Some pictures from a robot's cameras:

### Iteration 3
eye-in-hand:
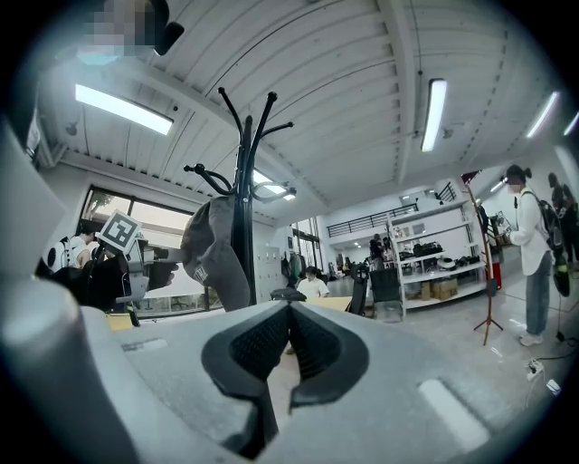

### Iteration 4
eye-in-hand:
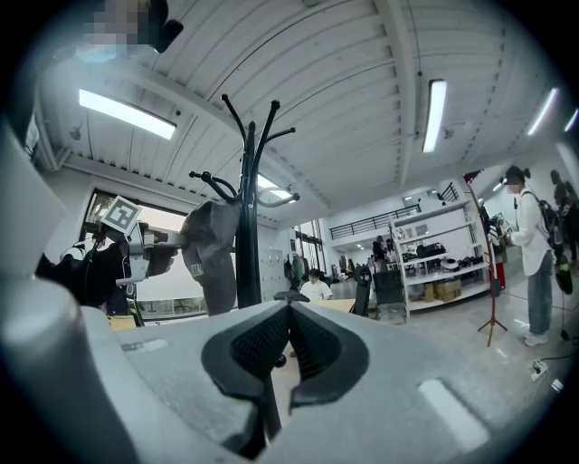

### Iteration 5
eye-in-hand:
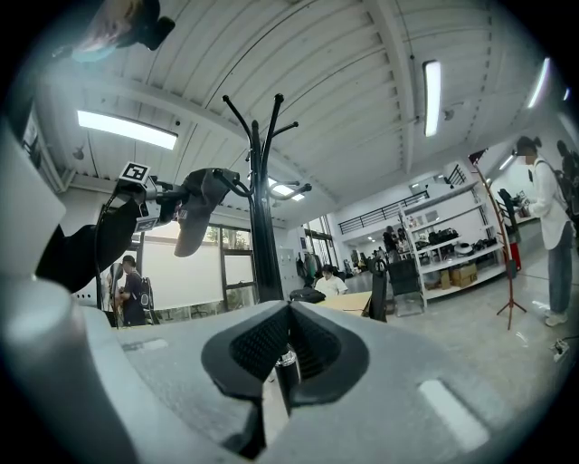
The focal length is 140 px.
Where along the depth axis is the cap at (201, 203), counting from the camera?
0.34 metres
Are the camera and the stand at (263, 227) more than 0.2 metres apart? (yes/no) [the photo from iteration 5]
yes
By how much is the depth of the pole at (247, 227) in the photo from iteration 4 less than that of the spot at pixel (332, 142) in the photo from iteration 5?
1.49 metres
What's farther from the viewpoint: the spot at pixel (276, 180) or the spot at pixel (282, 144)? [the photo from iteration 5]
the spot at pixel (276, 180)
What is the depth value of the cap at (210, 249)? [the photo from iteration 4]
0.26 metres
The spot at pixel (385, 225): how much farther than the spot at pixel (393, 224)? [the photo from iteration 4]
2.51 metres
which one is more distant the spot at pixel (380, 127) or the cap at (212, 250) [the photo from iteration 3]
the spot at pixel (380, 127)
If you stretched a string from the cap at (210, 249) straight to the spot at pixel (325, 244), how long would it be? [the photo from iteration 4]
5.29 metres
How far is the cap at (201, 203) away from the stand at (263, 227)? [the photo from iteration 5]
0.21 metres
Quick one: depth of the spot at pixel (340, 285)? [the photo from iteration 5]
2.11 metres
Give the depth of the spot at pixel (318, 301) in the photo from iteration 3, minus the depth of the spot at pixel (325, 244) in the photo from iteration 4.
-3.77 metres
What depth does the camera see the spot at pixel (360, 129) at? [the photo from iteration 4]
1.51 metres
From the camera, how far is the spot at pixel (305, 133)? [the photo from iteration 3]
1.58 metres
